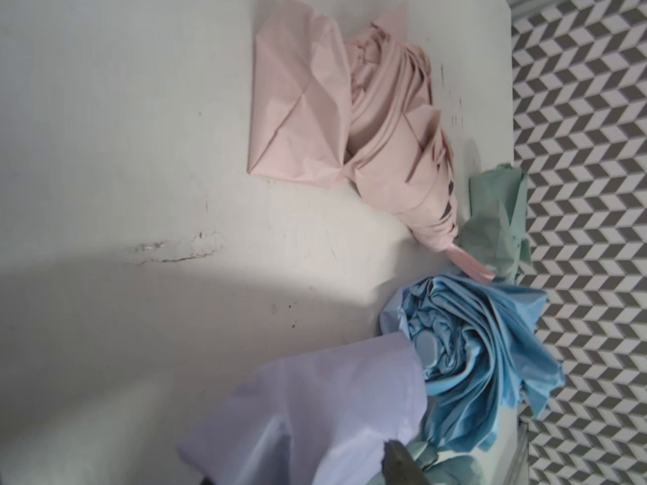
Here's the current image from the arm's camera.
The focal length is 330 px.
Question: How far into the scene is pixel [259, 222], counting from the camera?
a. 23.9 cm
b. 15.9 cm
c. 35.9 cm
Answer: b

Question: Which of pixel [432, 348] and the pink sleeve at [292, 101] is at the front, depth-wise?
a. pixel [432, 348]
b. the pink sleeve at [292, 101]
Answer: b

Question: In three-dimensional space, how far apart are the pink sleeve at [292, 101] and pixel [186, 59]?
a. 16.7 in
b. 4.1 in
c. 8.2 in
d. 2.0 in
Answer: d

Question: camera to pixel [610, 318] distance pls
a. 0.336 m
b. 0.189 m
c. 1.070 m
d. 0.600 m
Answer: d

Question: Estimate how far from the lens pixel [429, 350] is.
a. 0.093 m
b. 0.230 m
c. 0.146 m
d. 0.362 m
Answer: b

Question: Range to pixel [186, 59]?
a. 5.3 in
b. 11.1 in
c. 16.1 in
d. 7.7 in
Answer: a

